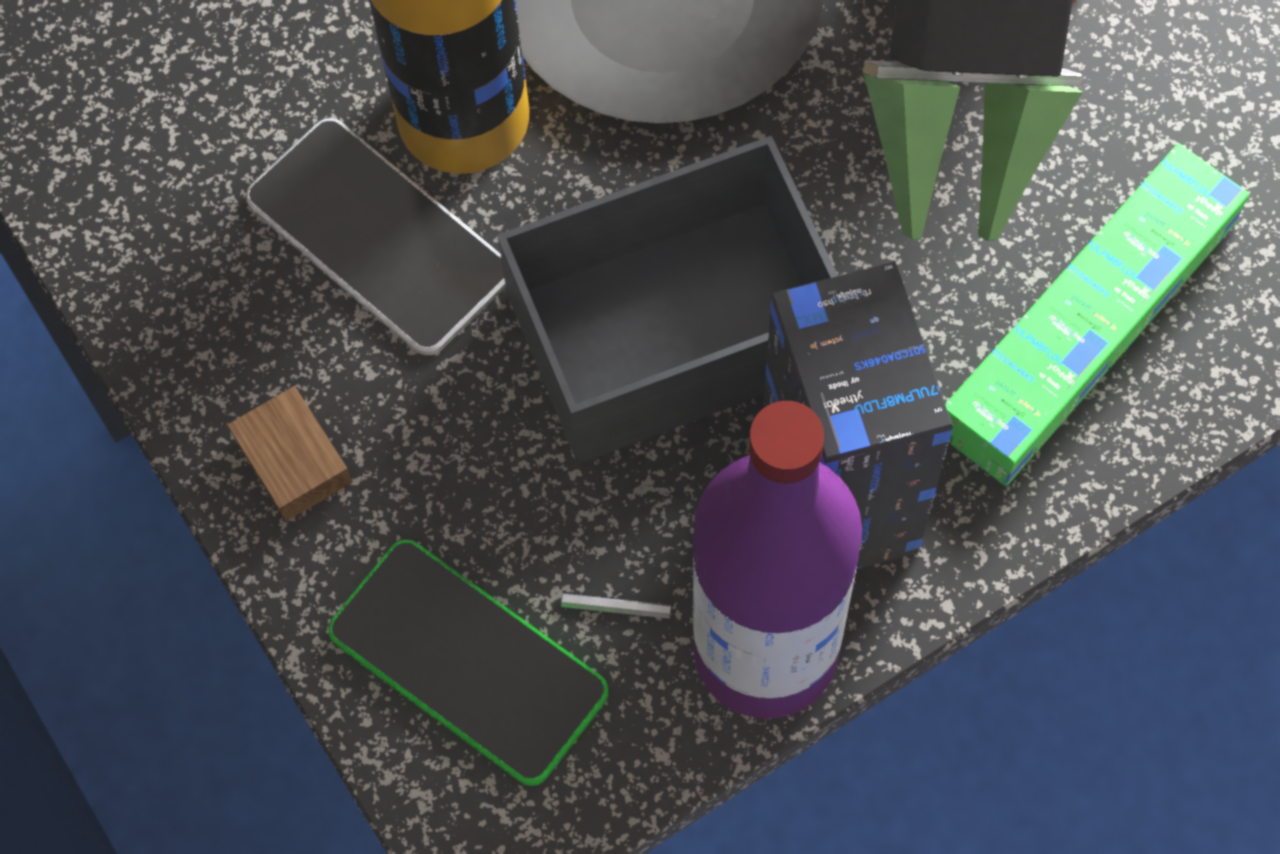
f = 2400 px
Estimate the real-world distance between the box located at (1092,313) and the bin located at (661,295). Answer in metres. Round it. -> 0.2
What's the depth to the phone located at (378,236) in metres? Round it. -> 1.3
Distance, point (1126,724) to point (1275,244) in metres? Round it. -> 0.9
What's the front-to-back distance from the bin located at (661,295) to point (1229,705), relative to the camera in metres? Round it. -> 0.9
